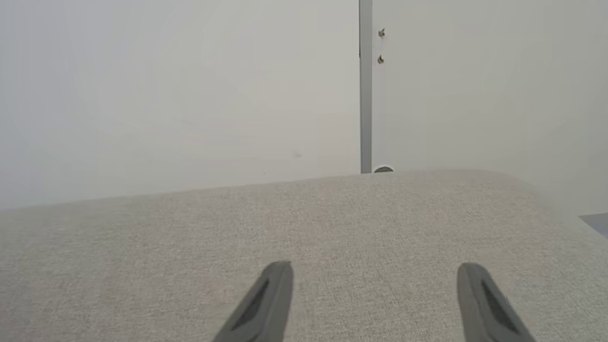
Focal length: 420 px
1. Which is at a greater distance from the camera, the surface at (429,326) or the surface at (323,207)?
The surface at (323,207)
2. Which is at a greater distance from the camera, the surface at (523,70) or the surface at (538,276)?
The surface at (523,70)
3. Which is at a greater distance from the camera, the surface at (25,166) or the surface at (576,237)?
The surface at (25,166)
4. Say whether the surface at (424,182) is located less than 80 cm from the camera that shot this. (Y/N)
Y
